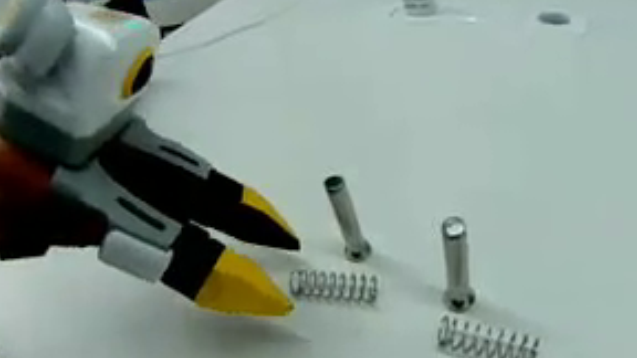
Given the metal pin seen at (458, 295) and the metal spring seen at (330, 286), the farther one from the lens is the metal spring.
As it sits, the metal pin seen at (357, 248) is 0.06 m tall.
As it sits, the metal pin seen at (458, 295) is 0.06 m tall.
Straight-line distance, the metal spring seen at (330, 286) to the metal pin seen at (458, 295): 0.07 m.
